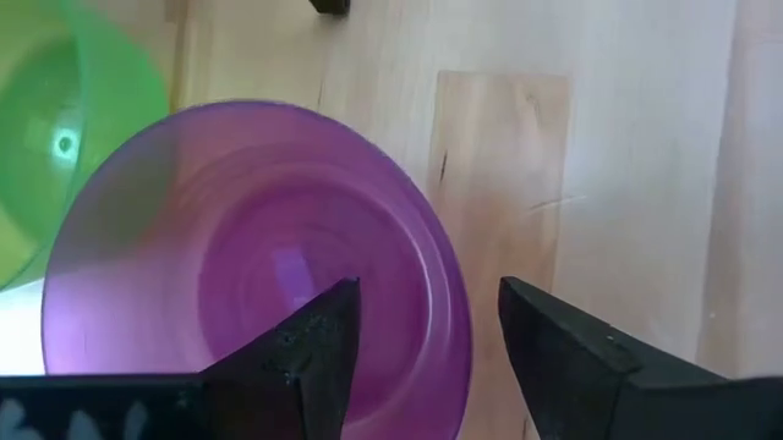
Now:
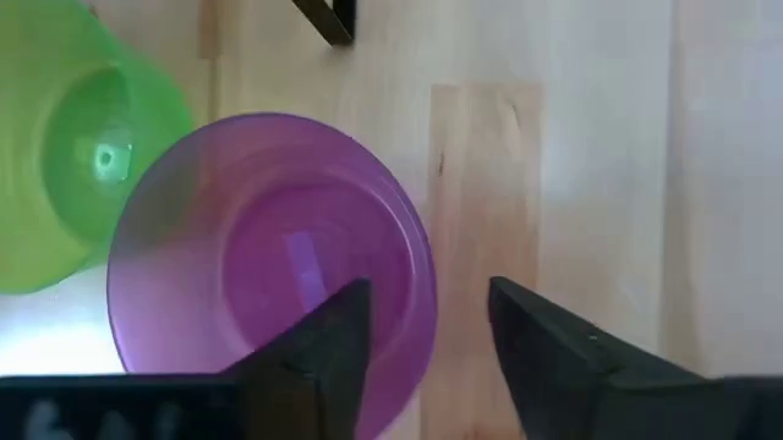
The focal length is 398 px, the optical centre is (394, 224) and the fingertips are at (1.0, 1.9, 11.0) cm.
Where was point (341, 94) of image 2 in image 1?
[329, 76]
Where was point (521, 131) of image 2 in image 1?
[542, 129]
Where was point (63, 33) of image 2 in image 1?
out of view
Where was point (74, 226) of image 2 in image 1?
[20, 222]
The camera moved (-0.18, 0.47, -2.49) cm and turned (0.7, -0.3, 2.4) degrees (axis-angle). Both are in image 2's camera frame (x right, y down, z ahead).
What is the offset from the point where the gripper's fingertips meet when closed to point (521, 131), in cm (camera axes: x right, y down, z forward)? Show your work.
Match in image 1: (542, 129)
Lens distortion: small
Corrected for the turn = (542, 129) rotated by (-0.7, 0.3, -2.4) degrees = (540, 128)
Parallax in x = 540 − 521 = 19 px
Pixels from centre = 540 − 394 = 146 px
Depth = (focal length × move right − pixels from centre × move ahead) ÷ parallax = (398 × (-0.18) − 146 × (-2.49)) ÷ 19 = (-71.64 − (-363.54)) ÷ 19 = 291.9 ÷ 19 = 15.4 cm
Right of the camera = (x − centre x) × depth ÷ focal length = (521 − 394) × 15.4 ÷ 398 = 4.9 cm
Down from the camera = (y − centre y) × depth ÷ focal length = (131 − 224) × 15.4 ÷ 398 = -3.6 cm
From the fingertips = (right, down, depth) − fingertips = (4.9, -3.6, 15.4) − (1.0, 1.9, 11.0) = (3.9, -5.5, 4.4) cm
Between the fingers? no
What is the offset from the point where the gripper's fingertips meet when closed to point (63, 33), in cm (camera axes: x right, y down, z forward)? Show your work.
Match in image 1: out of view, so can't triangulate
Depth by eye ≈ 18.2 cm
Right of the camera ≈ -15.4 cm
Down from the camera ≈ -8.8 cm
From the fingertips = (right, down, depth) − fingertips = (-15.4, -8.8, 18.2) − (1.0, 1.9, 11.0) = (-16.4, -10.7, 7.2) cm
Between the fingers? no
